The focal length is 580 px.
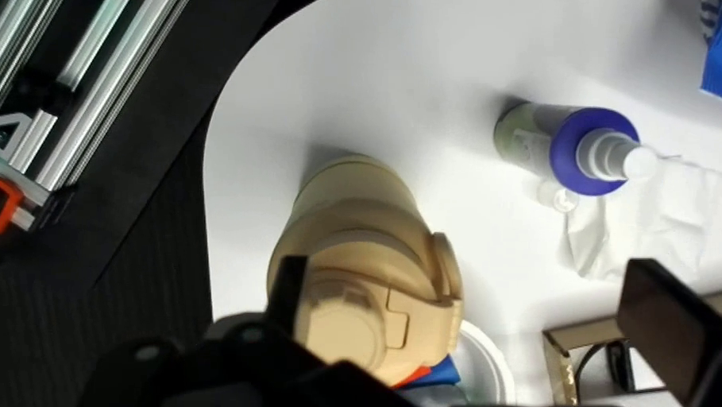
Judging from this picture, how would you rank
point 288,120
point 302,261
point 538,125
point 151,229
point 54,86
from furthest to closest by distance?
point 151,229 > point 288,120 > point 54,86 > point 538,125 > point 302,261

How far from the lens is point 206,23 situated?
0.45m

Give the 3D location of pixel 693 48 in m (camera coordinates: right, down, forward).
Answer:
(0.261, -0.122, 0.464)

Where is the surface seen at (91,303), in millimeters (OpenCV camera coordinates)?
(-586, 217, 1259)

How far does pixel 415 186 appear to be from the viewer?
476 mm

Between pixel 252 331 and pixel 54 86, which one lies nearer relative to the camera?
pixel 252 331

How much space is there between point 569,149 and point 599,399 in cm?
27.1

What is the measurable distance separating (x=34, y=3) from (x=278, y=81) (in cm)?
18.2

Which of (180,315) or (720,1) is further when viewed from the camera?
(180,315)

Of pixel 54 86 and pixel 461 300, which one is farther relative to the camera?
pixel 54 86

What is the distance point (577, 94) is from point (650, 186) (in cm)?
9.5

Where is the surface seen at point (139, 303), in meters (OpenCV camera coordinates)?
(-0.484, 0.218, 1.264)

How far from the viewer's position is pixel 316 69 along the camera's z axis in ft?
1.49

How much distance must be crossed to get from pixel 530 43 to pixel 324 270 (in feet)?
1.00

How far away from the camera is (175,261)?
4.090 feet

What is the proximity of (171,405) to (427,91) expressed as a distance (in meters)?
0.39

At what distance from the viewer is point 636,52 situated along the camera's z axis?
18.22 inches

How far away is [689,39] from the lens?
462 millimetres

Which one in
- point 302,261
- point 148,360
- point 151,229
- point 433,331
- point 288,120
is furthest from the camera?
point 151,229

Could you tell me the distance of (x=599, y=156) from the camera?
307 mm

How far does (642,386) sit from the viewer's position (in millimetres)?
474

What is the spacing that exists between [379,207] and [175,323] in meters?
1.11

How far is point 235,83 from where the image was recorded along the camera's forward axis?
0.46 m
